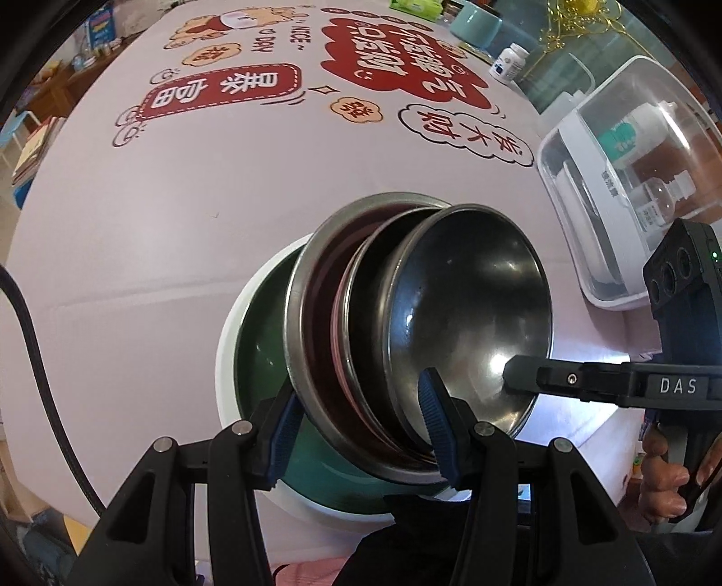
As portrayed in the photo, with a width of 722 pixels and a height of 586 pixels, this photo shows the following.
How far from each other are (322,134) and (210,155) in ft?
0.357

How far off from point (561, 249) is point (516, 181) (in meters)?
0.103

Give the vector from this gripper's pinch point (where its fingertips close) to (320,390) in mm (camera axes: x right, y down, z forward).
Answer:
(-14, -4, -32)

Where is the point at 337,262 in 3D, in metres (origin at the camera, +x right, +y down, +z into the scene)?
(-0.009, -0.019, 0.116)

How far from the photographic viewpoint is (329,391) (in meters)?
0.100

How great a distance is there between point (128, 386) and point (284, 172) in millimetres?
212

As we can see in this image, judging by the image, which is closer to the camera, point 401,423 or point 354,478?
point 401,423

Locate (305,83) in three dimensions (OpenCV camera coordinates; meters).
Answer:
(-0.063, -0.262, 0.245)

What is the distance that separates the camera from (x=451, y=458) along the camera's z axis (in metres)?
0.070

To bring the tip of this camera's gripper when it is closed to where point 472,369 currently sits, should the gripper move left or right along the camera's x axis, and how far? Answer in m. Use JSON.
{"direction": "right", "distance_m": 0.062}

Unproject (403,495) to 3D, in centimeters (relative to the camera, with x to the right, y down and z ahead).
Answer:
(2.6, 11.2, 13.5)

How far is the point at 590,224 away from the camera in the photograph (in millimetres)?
232

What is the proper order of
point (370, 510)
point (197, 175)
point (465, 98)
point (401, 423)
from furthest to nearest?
point (465, 98), point (197, 175), point (370, 510), point (401, 423)

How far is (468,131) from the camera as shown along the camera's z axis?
28.4 cm

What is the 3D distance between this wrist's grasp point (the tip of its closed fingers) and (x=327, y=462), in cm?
5.1

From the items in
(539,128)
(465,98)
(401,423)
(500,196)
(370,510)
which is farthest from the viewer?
(539,128)

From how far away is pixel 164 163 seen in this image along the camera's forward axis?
18.6 centimetres

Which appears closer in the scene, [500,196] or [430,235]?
[430,235]

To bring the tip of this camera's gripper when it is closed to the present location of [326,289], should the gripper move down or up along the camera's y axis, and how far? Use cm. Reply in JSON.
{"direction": "up", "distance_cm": 4.2}

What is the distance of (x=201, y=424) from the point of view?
154mm

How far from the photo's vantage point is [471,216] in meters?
0.117

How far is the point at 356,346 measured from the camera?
0.331 feet

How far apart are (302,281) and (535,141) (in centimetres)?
47.1

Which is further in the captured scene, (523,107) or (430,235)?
(523,107)

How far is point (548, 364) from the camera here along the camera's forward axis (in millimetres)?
115

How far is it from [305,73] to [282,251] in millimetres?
269

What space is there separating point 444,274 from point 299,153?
175 millimetres
